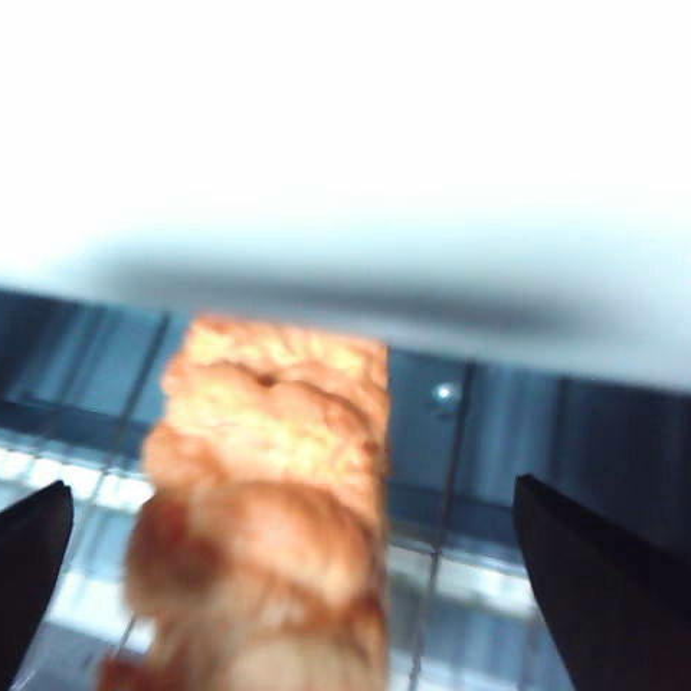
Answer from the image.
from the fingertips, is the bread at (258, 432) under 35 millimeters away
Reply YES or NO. YES
